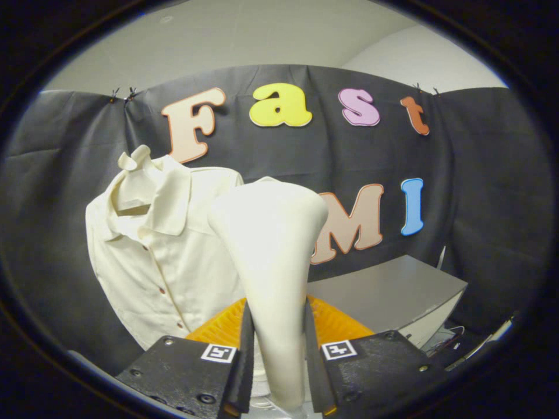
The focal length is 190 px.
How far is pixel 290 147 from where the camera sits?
65.0cm

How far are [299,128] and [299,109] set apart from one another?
0.100m

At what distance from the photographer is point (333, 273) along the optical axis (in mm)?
748

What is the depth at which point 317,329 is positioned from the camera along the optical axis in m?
0.083

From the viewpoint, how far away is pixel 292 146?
2.131ft

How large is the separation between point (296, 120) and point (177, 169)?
0.521 m

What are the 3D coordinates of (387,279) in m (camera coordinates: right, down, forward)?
(0.336, 0.249, 0.474)

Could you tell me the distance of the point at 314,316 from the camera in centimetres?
9.8

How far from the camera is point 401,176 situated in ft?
2.305

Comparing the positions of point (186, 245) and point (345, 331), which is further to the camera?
point (186, 245)

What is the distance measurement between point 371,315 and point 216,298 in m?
0.350

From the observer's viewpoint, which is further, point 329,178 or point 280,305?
point 329,178

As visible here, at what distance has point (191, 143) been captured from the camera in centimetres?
61.8

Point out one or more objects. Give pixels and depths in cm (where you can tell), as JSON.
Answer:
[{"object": "cream collared shirt", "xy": [159, 256], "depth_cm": 27.1}, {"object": "cream garment steamer", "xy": [269, 244]}]

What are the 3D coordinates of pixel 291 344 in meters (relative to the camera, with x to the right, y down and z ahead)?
(0.008, 0.103, 0.093)

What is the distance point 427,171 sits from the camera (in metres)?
0.710

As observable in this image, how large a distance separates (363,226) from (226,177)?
618mm
